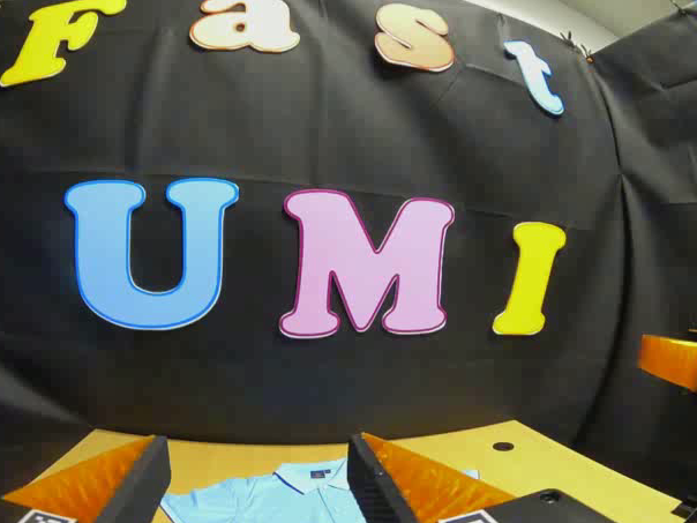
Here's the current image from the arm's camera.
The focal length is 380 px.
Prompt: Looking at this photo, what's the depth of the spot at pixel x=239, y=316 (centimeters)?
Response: 65.9

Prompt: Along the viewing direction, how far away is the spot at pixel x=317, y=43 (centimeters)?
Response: 69.8

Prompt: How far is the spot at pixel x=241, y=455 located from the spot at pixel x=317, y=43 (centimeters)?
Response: 103.4

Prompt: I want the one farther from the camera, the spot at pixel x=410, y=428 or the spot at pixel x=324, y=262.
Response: spot at pixel x=410, y=428

